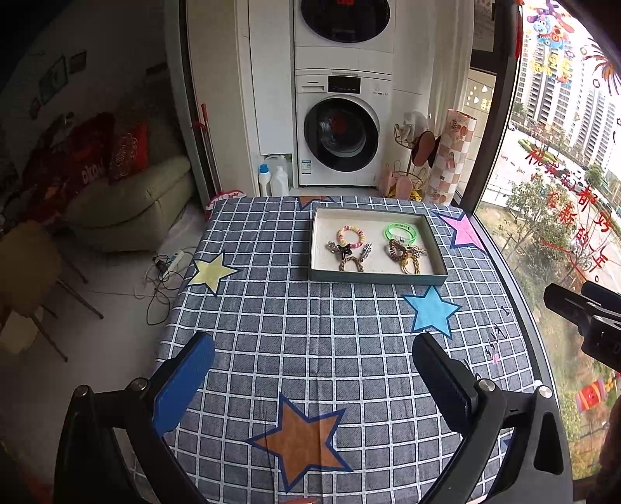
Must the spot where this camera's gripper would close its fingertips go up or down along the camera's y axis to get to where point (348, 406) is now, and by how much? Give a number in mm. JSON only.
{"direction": "down", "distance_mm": 184}

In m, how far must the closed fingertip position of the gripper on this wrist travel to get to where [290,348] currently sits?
0.282

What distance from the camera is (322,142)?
1408 mm

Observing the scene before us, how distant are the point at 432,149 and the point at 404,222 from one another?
0.905m

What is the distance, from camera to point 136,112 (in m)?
1.130

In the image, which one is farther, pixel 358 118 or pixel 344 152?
pixel 344 152

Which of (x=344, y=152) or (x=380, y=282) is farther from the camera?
(x=344, y=152)

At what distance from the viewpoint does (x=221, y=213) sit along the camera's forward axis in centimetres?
64.1

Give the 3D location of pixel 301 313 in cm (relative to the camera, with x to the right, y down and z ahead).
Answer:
(-2.1, 9.0, 43.4)

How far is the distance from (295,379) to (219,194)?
124.8cm

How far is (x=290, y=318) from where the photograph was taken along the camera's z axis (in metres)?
0.428

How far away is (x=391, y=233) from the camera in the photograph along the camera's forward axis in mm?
548

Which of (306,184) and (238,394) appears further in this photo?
(306,184)

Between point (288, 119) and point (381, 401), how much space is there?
5.123 ft

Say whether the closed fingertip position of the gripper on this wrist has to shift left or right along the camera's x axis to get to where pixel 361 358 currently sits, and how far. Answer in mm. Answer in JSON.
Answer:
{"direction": "right", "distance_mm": 80}

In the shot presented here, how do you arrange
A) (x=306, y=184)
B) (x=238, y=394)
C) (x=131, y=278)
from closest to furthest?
(x=238, y=394) < (x=131, y=278) < (x=306, y=184)

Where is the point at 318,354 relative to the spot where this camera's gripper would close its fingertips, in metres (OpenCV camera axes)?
(0.010, 0.115, 0.250)

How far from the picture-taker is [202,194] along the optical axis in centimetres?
140.4

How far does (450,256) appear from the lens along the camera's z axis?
1.725 ft

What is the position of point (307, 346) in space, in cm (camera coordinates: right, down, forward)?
(-1.0, 13.9, 39.0)

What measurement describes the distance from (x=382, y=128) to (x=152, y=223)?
1497 mm

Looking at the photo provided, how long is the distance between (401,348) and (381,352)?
0.038 meters

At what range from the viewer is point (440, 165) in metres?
1.083

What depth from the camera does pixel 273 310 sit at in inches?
17.29

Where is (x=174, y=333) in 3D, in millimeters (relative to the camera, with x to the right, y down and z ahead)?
(-269, 132, 396)

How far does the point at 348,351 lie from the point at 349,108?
134.3 centimetres

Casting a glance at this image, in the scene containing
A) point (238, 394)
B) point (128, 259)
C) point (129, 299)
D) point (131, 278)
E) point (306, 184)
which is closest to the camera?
point (238, 394)
